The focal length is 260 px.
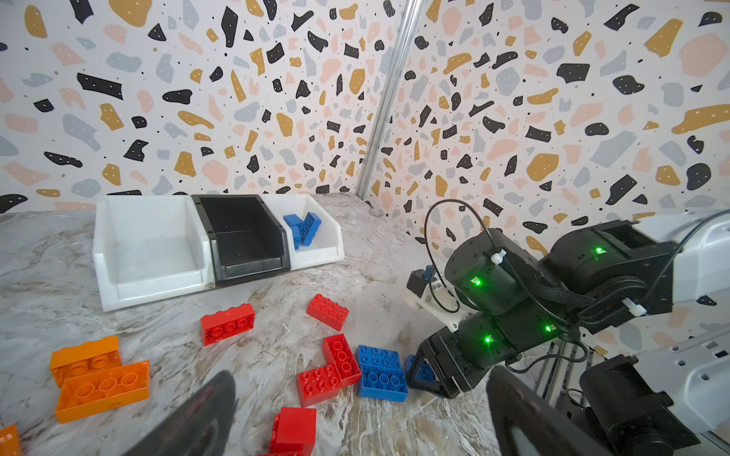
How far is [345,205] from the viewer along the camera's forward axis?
0.832m

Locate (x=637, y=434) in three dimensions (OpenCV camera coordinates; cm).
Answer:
(30.8, 20.0, 28.2)

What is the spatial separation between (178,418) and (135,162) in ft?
2.029

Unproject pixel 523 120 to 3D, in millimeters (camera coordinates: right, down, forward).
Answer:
(397, -274, 623)

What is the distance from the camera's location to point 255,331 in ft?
1.225

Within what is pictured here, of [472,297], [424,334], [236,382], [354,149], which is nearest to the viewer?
[472,297]

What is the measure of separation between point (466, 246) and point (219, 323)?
1.044 feet

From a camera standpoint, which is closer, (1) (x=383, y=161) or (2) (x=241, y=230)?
(2) (x=241, y=230)

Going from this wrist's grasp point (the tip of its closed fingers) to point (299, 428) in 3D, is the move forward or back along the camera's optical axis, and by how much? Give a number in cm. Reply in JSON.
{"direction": "forward", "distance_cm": 16.9}

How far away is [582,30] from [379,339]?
71.2 cm

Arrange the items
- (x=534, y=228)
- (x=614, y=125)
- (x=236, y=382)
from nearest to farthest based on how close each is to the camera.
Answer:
(x=236, y=382)
(x=614, y=125)
(x=534, y=228)

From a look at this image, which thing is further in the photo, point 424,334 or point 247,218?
point 247,218

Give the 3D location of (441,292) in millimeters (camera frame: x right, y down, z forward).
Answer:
(112, 68, 354)

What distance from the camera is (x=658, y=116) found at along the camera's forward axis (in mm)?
480

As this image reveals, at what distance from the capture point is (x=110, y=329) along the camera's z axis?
316 mm

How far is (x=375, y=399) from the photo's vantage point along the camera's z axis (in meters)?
0.341

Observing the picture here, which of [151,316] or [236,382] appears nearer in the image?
[236,382]

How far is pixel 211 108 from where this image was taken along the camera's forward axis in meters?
0.546

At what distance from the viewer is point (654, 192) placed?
50.0cm

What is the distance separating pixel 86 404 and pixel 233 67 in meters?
0.564

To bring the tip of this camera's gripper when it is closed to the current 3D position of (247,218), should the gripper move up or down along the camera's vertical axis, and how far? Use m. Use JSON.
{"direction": "up", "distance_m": 0.095}

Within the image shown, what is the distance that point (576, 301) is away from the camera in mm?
226

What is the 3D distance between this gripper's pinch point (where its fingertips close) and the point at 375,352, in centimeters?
31.0

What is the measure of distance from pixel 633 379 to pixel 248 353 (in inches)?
18.65

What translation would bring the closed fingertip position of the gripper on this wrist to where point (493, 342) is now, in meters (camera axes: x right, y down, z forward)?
(0.151, 0.057, 0.193)

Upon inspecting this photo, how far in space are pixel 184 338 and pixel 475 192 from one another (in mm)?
720

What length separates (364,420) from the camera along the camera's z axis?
319 millimetres
